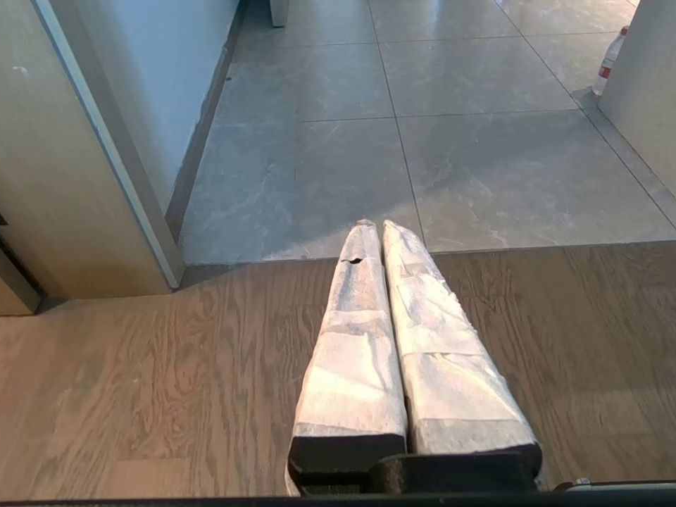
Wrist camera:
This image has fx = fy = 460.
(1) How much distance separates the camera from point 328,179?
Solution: I'd say 49.2 in.
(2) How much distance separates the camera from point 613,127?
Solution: I'd say 54.7 in.
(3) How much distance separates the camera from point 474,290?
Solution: I'd say 38.0 in.
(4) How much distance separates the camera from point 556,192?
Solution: I'd say 46.5 in.
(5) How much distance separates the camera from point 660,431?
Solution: I'd say 29.4 in.
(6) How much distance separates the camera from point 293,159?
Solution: I'd say 52.1 in.
